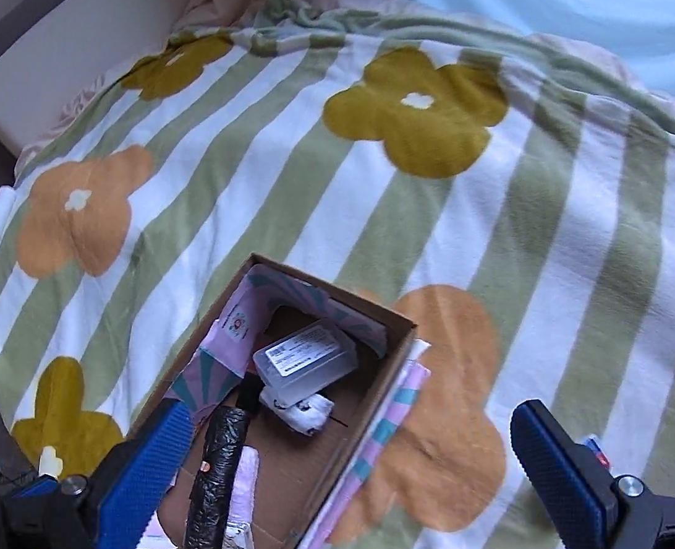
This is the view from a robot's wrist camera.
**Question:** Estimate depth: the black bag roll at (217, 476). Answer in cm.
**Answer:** 30 cm

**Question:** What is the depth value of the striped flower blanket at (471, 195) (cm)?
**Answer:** 42 cm

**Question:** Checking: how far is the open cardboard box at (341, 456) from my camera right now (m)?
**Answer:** 0.25 m

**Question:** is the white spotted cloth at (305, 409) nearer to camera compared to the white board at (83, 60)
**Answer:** yes

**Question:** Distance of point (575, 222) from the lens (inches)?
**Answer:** 14 in

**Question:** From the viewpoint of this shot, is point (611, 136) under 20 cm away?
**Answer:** no

